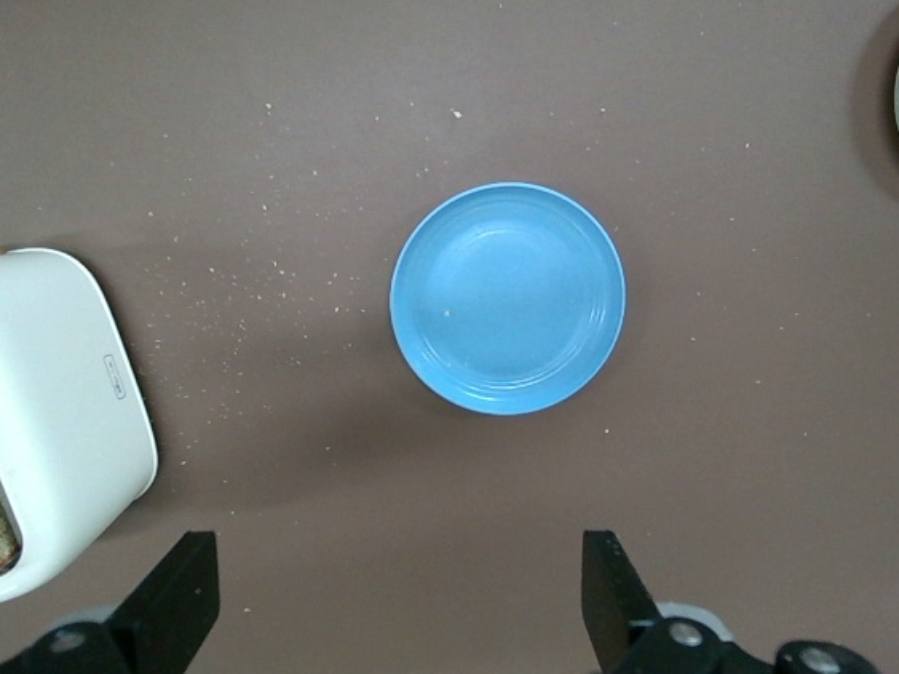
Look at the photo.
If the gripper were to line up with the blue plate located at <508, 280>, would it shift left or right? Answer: Right.
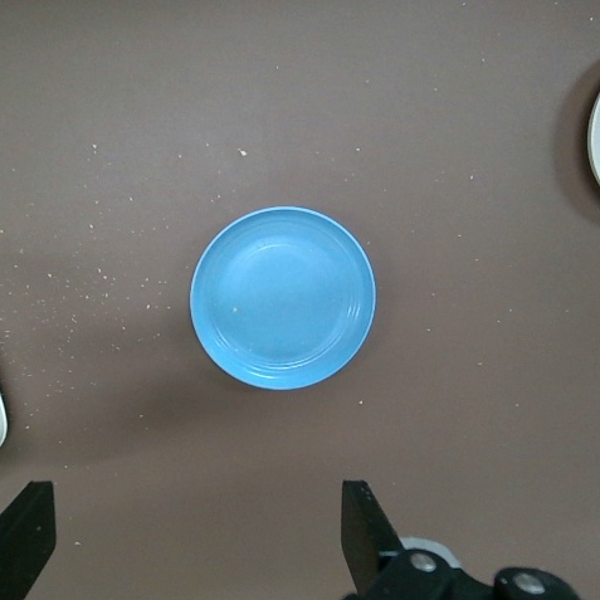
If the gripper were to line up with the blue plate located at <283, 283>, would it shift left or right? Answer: Right.
